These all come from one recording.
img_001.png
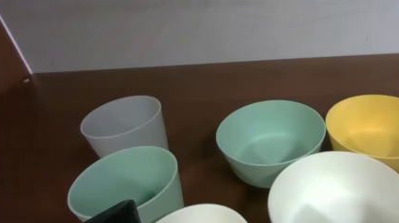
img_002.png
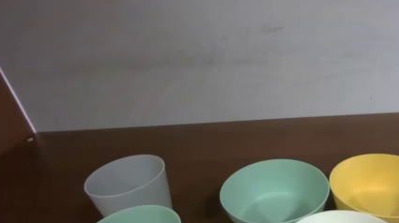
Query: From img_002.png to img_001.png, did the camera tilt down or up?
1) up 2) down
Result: 2
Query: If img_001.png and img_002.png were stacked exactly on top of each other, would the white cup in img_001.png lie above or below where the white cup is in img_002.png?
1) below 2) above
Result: 2
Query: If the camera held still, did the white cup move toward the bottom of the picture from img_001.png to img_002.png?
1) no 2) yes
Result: 2
